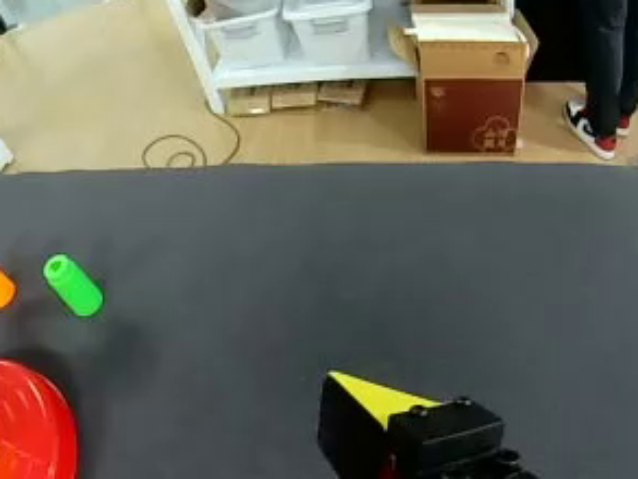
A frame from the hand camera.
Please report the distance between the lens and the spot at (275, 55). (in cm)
164.9 centimetres.
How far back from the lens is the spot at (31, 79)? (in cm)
I'd say 245.6 centimetres.
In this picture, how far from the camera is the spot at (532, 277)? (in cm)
The camera is 32.0 centimetres from the spot at (532, 277).
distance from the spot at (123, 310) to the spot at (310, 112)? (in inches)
I'd say 57.8 inches.
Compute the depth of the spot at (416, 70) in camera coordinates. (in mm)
The camera is 1454 millimetres from the spot at (416, 70).
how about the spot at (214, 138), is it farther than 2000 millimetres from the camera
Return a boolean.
False
